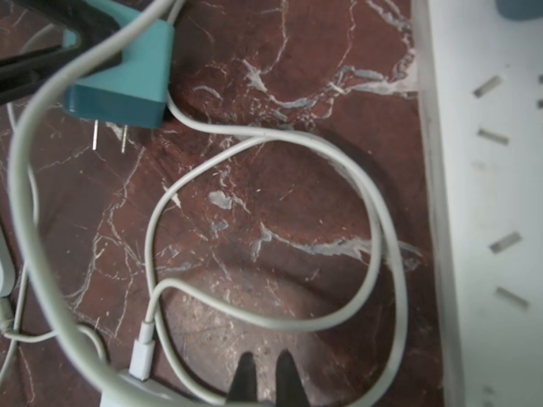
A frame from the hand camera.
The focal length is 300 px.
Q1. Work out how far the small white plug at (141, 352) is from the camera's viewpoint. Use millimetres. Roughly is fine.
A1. 141 mm

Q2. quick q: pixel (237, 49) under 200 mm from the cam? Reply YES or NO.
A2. YES

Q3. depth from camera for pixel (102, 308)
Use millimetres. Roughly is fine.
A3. 159 mm

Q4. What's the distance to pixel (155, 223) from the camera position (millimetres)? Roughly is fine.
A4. 150 mm

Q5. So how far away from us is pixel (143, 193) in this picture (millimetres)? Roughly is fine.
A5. 156 mm

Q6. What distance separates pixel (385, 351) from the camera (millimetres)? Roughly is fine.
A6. 112 mm

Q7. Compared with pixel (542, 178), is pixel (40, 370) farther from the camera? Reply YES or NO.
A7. YES

